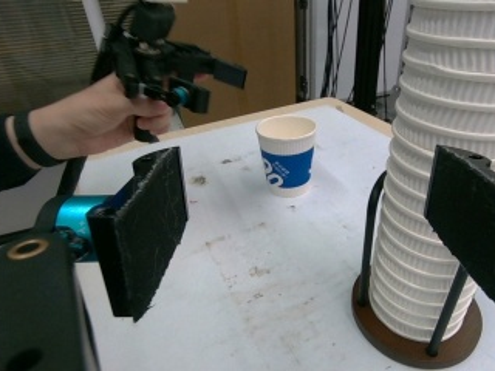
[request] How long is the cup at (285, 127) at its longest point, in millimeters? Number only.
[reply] 109
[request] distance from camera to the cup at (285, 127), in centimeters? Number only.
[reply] 45.8
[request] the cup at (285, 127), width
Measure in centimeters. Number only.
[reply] 6.3
